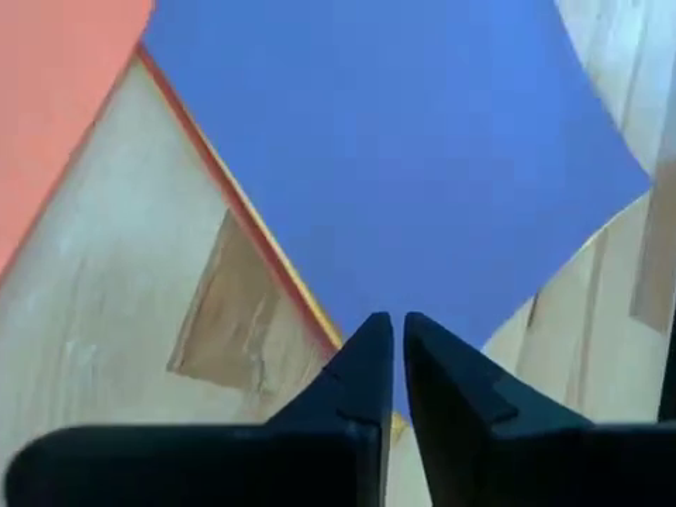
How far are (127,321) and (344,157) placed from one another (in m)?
0.115

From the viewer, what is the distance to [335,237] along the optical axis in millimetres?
209

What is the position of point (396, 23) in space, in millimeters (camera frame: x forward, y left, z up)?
(229, -30, 116)

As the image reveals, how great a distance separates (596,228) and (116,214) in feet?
0.890

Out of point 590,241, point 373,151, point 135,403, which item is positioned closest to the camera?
point 135,403

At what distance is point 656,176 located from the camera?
31.5cm

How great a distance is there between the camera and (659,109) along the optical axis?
32.1cm

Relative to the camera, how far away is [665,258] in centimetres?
31.3

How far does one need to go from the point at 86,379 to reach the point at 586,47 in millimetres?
336

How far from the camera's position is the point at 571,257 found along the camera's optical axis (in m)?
0.272

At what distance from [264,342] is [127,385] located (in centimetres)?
5.3

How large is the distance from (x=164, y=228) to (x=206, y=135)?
4.1cm

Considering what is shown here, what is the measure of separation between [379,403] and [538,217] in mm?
233

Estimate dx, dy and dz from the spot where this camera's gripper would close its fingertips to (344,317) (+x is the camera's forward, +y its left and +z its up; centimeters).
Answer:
(10.0, 1.2, -0.9)

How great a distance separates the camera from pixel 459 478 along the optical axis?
65mm

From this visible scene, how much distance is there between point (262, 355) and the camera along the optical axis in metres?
0.193

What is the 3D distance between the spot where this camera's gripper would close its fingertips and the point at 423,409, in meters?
0.027

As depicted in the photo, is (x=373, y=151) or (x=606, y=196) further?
(x=606, y=196)

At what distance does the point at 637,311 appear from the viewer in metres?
0.295

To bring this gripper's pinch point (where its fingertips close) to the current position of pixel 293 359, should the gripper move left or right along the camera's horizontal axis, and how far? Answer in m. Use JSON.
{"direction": "left", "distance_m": 0.035}

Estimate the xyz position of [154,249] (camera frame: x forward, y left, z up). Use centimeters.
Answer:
(17.9, 7.0, 0.1)

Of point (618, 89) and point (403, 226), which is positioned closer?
point (403, 226)

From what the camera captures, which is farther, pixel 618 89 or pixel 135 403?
pixel 618 89

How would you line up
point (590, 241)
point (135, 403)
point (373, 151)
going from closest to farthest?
point (135, 403), point (373, 151), point (590, 241)

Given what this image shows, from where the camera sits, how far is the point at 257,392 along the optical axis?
7.52 inches

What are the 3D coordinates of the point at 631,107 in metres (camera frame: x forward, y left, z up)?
(0.308, -0.206, 0.102)

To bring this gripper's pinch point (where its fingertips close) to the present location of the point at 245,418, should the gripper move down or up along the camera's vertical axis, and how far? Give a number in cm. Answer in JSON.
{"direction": "down", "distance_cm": 4.8}
